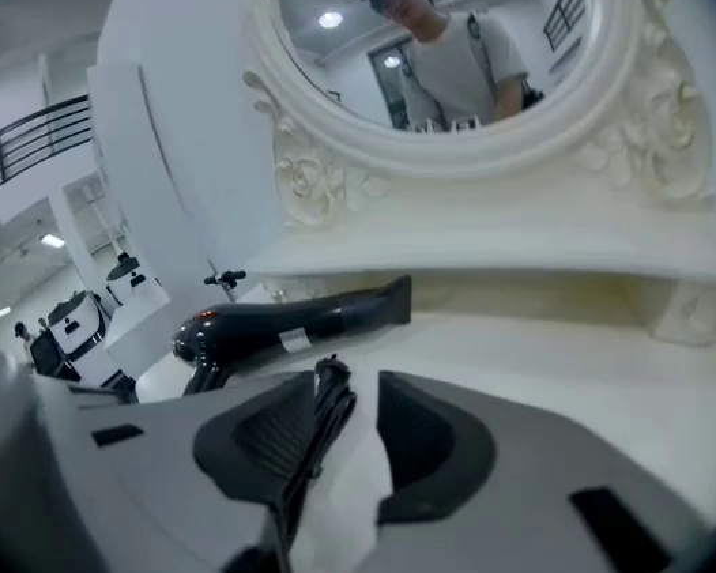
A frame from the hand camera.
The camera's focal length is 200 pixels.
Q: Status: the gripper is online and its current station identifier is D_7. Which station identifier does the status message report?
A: The status message reports the station identifier D_7.
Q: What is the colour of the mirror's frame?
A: White
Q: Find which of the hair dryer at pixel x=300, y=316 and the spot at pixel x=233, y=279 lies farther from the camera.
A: I'd go with the spot at pixel x=233, y=279.
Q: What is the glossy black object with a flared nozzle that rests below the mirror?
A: A hair dryer
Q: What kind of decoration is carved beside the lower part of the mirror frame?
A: Flowers and leaves
